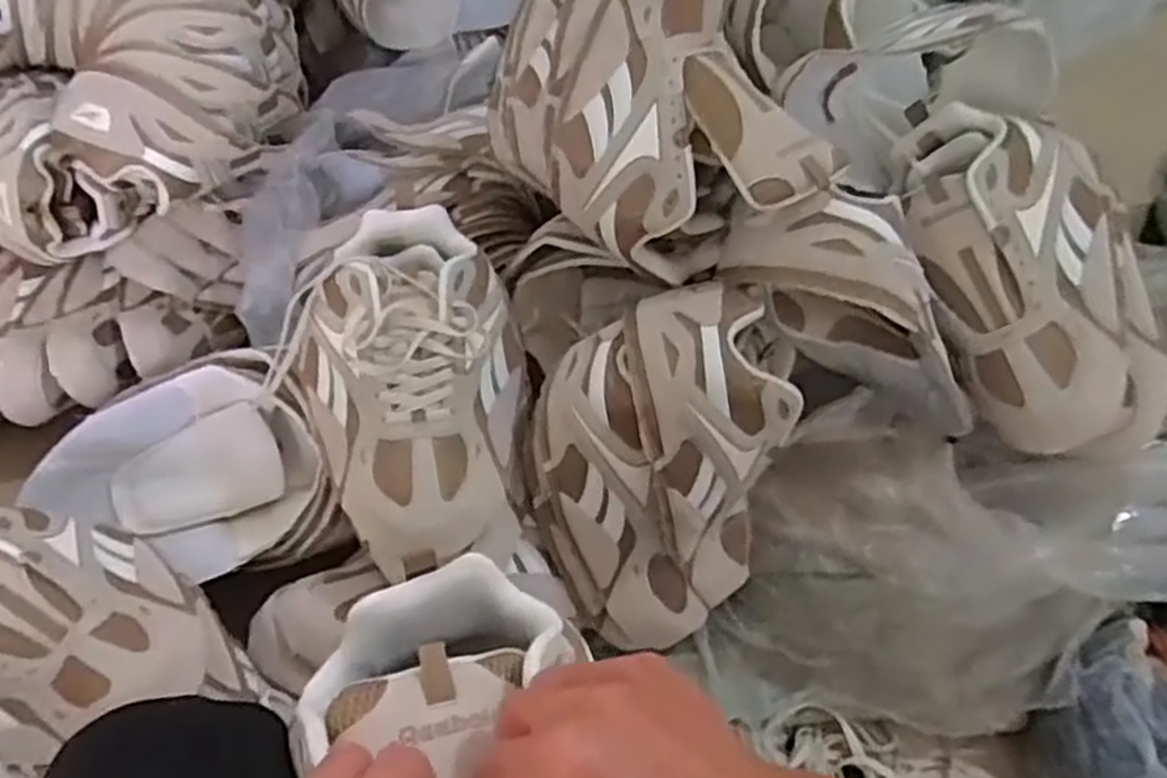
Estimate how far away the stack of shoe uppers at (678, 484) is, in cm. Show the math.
Edges: (667, 291), (667, 649)
Real size ≈ 27.8 cm
Size in pixels = 649 - 291 = 358 px
Focal length ≈ 840 px
Distance = focal length · real size / size in pixels = 840 · 27.8 / 358 = 65.2 cm
